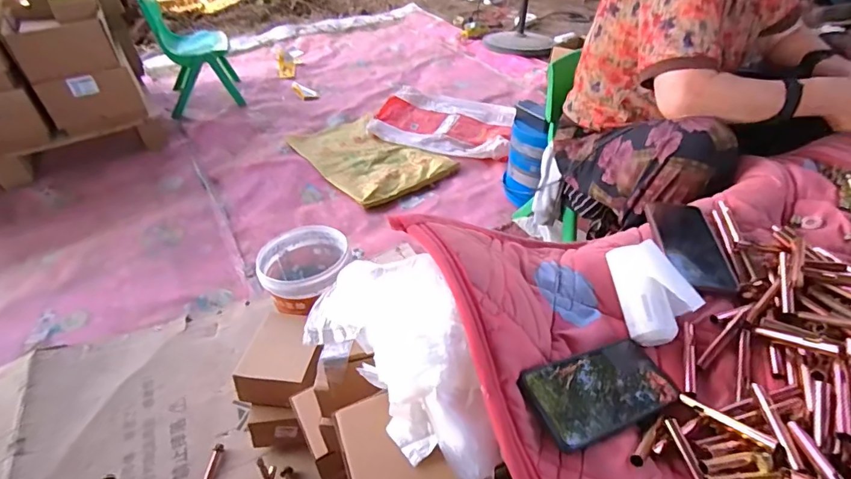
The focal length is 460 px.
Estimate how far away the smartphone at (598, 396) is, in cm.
43.7
